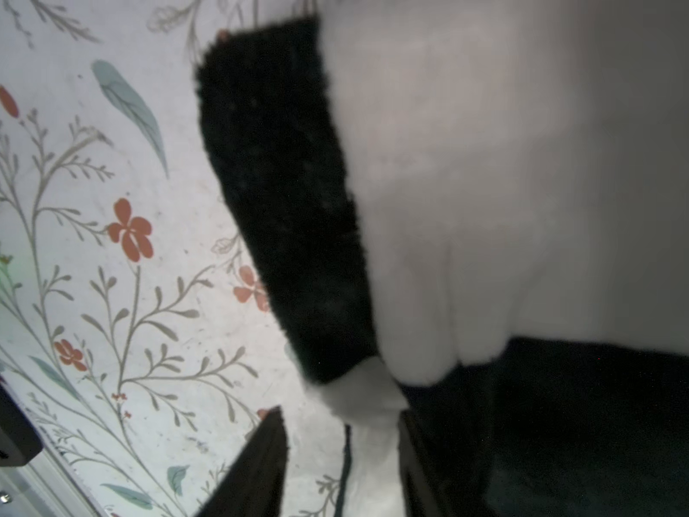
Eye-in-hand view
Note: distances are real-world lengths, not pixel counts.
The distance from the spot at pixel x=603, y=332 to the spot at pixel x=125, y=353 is 17 centimeters.
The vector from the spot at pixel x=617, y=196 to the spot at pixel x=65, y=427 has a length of 25 centimeters.
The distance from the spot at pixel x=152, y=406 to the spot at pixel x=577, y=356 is 16 centimeters.
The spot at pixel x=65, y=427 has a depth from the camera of 15 centimeters.
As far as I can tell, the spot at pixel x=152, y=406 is 13 centimeters from the camera.
